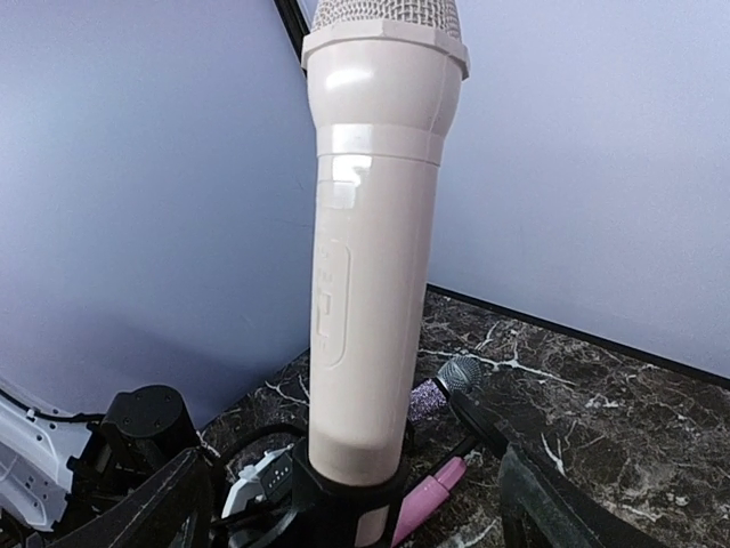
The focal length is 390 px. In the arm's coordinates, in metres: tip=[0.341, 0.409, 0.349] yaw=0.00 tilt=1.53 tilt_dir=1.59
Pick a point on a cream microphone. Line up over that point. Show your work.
Cream microphone: at (386, 63)
Where the gripper would land: below the image
Gap right in the image ≈ 0.038 m
Gap up in the image ≈ 0.042 m
Image right, in the arm's axes = (cos(yaw), sin(yaw)) = (cos(0.00), sin(0.00)) = (1.000, 0.000)
Image up, in the arm's axes = (-sin(yaw), cos(yaw)) = (0.000, 1.000)
Move = gap right · image right + gap up · image up = 0.038 · (1.000, 0.000) + 0.042 · (0.000, 1.000) = (0.038, 0.042) m
Goal = tip + move = (0.341, 0.409) + (0.038, 0.042) = (0.379, 0.451) m
Length of the move = √(0.038² + 0.042²) = 0.057 m
Lined up before the move (within 0.02 m)? 0.057 ≥ 0.02, so no
